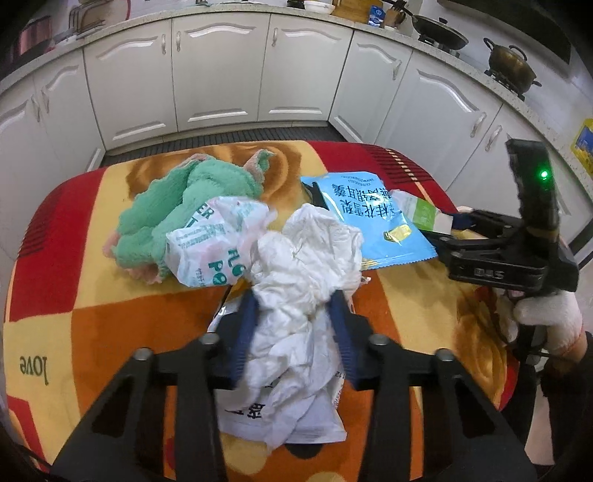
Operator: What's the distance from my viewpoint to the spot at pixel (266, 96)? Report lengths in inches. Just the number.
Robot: 41.9
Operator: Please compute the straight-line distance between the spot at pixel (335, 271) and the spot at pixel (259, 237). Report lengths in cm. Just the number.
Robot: 4.3
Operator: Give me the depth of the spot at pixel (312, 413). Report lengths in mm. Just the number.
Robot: 89
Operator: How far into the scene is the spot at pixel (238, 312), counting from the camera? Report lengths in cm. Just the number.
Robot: 9.6
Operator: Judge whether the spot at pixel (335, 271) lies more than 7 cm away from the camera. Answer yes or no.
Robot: Yes.
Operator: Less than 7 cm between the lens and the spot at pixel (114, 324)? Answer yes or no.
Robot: No.
